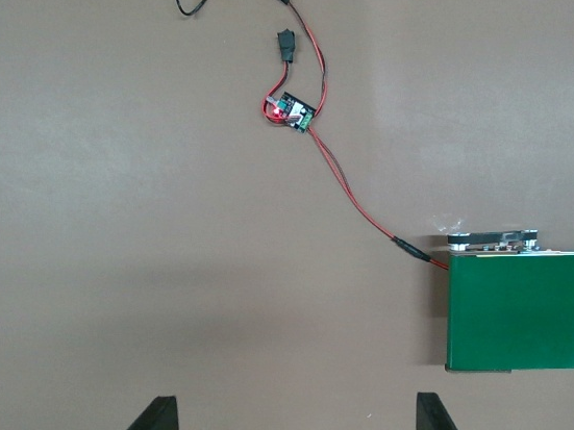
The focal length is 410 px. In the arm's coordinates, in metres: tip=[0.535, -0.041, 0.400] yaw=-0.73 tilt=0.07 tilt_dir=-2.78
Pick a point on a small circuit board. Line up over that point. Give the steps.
Small circuit board: pixel (288, 105)
Going straight down, the gripper lands at: (327, 251)
Gap right in the image ≈ -0.050 m
Gap up in the image ≈ 0.197 m
Image right, in the arm's axes = (cos(yaw), sin(yaw)) = (cos(-0.73), sin(-0.73)) = (0.745, -0.667)
Image up, in the arm's axes = (-sin(yaw), cos(yaw)) = (0.667, 0.745)
Move = gap right * image right + gap up * image up = -0.050 * (0.745, -0.667) + 0.197 * (0.667, 0.745) = (0.094, 0.180) m
Target = tip + move = (0.535, -0.041) + (0.094, 0.180) = (0.629, 0.139) m
Length of the move = sqrt(0.094^2 + 0.180^2) = 0.203 m
Lined up before moving (within 0.02 m)? 0.203 >= 0.02, so no
